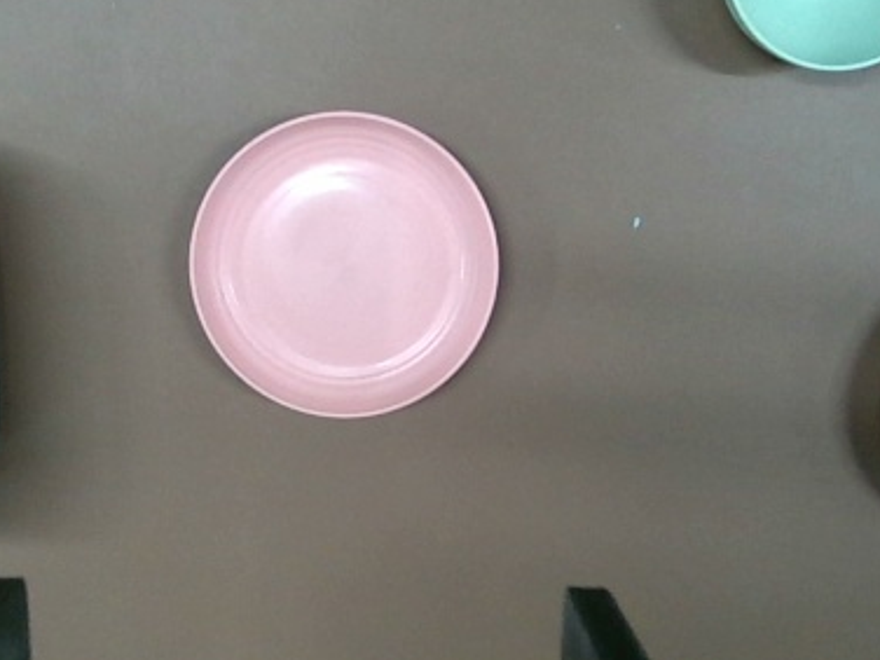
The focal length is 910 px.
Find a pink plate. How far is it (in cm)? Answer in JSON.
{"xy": [342, 260], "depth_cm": 60.2}
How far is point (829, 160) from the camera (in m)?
0.58
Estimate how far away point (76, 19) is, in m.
0.58
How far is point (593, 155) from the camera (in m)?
0.59
